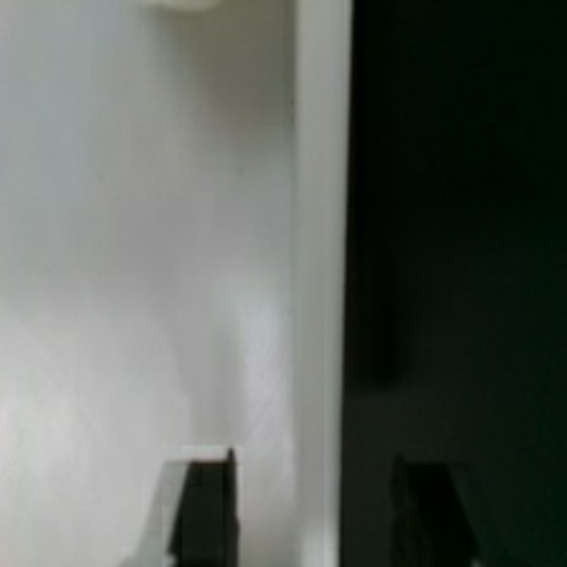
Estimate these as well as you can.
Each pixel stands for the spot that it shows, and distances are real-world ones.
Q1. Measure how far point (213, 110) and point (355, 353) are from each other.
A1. Approximately 0.048 m

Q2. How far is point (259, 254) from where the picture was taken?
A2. Approximately 0.094 m

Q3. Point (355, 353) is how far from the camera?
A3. Approximately 0.101 m

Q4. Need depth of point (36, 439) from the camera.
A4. Approximately 0.101 m

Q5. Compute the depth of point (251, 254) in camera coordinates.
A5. Approximately 0.094 m

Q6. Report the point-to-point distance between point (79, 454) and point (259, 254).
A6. Approximately 0.055 m

